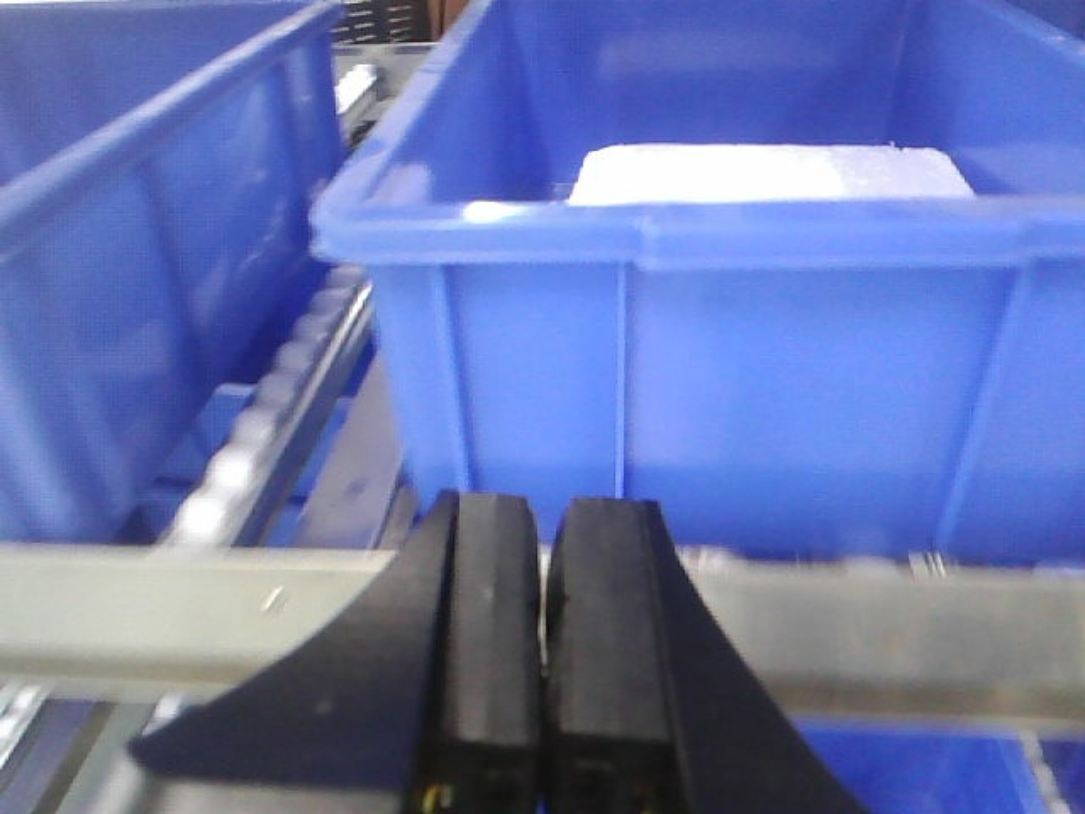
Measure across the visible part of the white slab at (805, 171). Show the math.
True size ~ 24.3 cm
Edges: (578, 176), (958, 169)
Size in pixels = sqrt((958 - 578)**2 + (176 - 169)**2) = 380 px
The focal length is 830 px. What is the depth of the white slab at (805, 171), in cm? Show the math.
Depth = focal length * true size / size in pixels = 830 * 24.3 / 380 = 53.1 cm
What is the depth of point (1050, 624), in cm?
34.3
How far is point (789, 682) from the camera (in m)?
0.346
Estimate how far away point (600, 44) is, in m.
0.685
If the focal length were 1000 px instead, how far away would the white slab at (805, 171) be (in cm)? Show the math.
Depth = focal length * true size / size in pixels = 1000 * 24.3 / 380 = 63.9 cm
